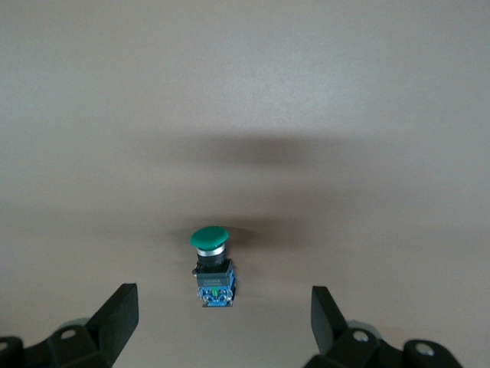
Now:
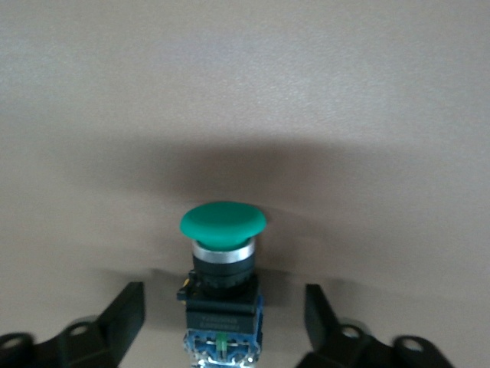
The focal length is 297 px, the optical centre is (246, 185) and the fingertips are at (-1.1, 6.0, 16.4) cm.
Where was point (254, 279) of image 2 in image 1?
[228, 261]
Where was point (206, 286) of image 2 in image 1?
[205, 267]
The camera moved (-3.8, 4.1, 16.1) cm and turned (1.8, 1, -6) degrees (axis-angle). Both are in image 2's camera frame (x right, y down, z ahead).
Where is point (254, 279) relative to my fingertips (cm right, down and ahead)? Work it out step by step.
Same point in image 1: (228, 261)
Lens distortion: small
With the camera's turn undone = (228, 261) rotated by (-1.8, -1, 6) degrees = (214, 269)
Shift in x = 214 - 254 = -40 px
Pixels from centre = 214 - 246 = -32 px
Depth = (focal length · move right - pixels from centre · move ahead) / shift = (297 · (-3.8) - (-32) · 16.1) / (-40) = (-1128.6 - (-515.2)) / (-40) = -613.4 / (-40) = 15.3 cm
Right of the camera = (x - centre x) · depth / focal length = (254 - 246) · 15.3 / 297 = 0.4 cm
Down from the camera = (y - centre y) · depth / focal length = (279 - 185) · 15.3 / 297 = 4.8 cm
From the fingertips = (right, down, depth) - fingertips = (0.4, 4.8, 15.3) - (-1.1, 6.0, 16.4) = (1.5, -1.2, -1.1) cm
If I closed now, would that point be between the fingertips? maybe
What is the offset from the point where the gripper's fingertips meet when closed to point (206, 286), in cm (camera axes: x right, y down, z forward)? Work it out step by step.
Same point in image 1: (205, 267)
Lens distortion: small
With the camera's turn undone = (205, 267) rotated by (-1.8, -1, 6) degrees = (190, 272)
Shift in x = 190 - 206 = -16 px
Pixels from centre = 190 - 246 = -56 px
Depth = (focal length · move right - pixels from centre · move ahead) / shift = (297 · (-3.8) - (-56) · 16.1) / (-16) = (-1128.6 - (-901.6)) / (-16) = -227 / (-16) = 14.2 cm
Right of the camera = (x - centre x) · depth / focal length = (206 - 246) · 14.2 / 297 = -1.9 cm
Down from the camera = (y - centre y) · depth / focal length = (286 - 185) · 14.2 / 297 = 4.8 cm
From the fingertips = (right, down, depth) - fingertips = (-1.9, 4.8, 14.2) - (-1.1, 6.0, 16.4) = (-0.8, -1.2, -2.2) cm
If I closed now, would that point be between the fingertips? maybe
